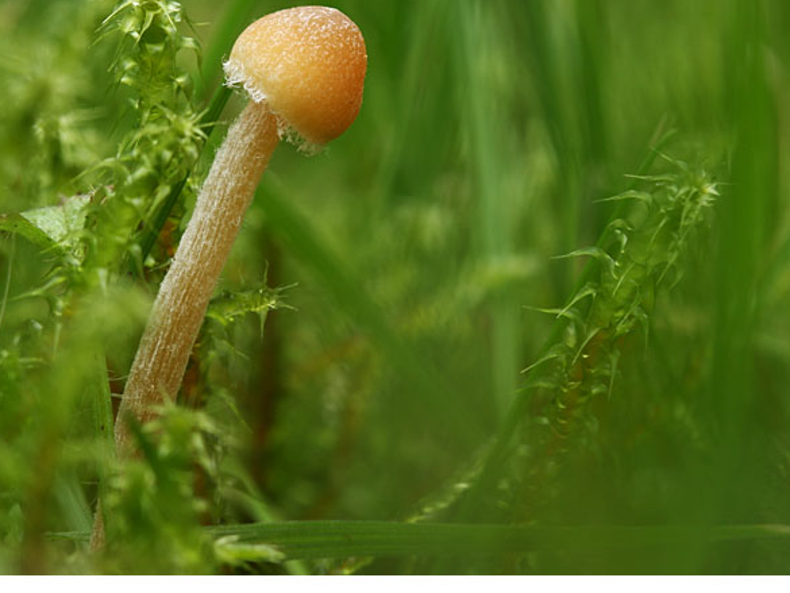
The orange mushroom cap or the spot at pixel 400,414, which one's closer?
orange mushroom cap
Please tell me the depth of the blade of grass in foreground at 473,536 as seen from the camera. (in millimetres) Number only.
107
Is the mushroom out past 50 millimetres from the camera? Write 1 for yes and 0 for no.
1
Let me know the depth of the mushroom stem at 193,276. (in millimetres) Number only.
103
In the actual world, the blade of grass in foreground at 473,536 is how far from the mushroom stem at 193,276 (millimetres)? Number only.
27
